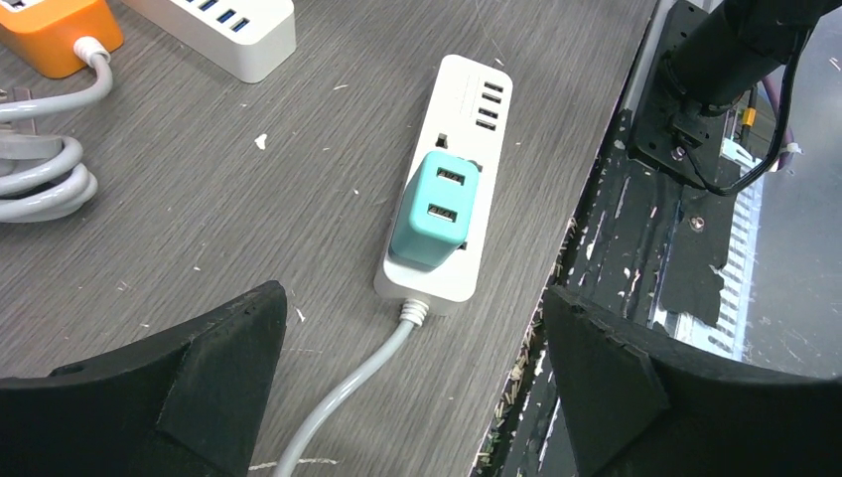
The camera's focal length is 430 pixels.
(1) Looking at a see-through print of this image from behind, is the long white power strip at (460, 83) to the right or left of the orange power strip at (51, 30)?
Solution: left
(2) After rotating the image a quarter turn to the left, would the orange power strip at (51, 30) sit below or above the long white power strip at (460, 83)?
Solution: below
